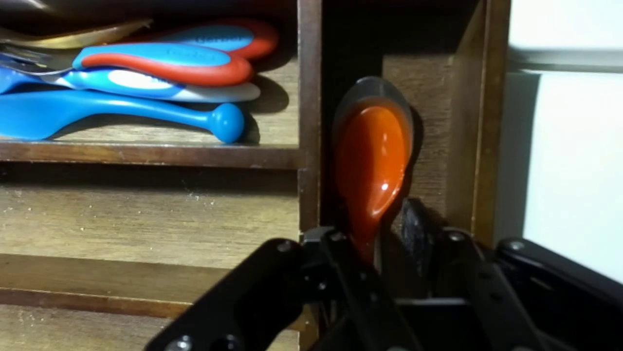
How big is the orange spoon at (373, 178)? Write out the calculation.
Actual size ≈ 9.1 cm
Endpoints: (373, 77), (373, 258)
Apparent size = 258 - 77 = 181 px
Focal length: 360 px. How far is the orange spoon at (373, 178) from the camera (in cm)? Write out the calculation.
Distance = focal length * actual size / apparent size = 360 * 9.1 / 181 = 18.1 cm
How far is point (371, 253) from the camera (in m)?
0.183
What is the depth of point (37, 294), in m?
0.170
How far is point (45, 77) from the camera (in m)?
0.185
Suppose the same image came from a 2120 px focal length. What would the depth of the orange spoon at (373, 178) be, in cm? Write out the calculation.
Distance = focal length * actual size / apparent size = 2120 * 9.1 / 181 = 106.6 cm
